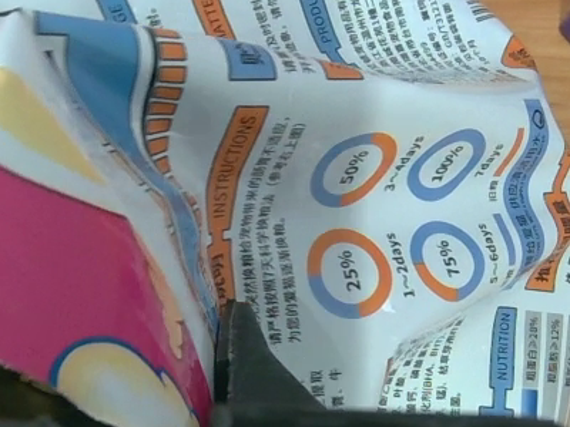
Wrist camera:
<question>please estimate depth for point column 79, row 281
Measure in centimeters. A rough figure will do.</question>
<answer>Approx. 8 cm</answer>
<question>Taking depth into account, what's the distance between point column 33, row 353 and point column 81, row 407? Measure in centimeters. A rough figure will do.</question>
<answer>Approx. 1 cm</answer>
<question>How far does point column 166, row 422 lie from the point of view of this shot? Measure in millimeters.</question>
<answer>Approx. 78 mm</answer>
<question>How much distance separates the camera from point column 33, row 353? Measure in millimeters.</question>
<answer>Approx. 74 mm</answer>
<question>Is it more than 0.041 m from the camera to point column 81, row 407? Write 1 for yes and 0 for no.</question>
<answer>1</answer>
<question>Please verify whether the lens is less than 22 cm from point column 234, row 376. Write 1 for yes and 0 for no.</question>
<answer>1</answer>
